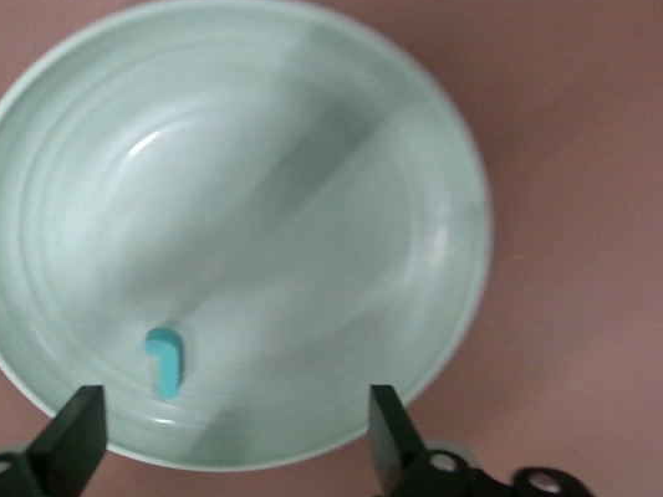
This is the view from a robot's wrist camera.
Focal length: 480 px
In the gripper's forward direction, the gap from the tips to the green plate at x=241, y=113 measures 2.5cm.
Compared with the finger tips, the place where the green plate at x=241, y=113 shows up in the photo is higher.
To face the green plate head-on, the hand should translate 0.0cm right and 9.9cm up.
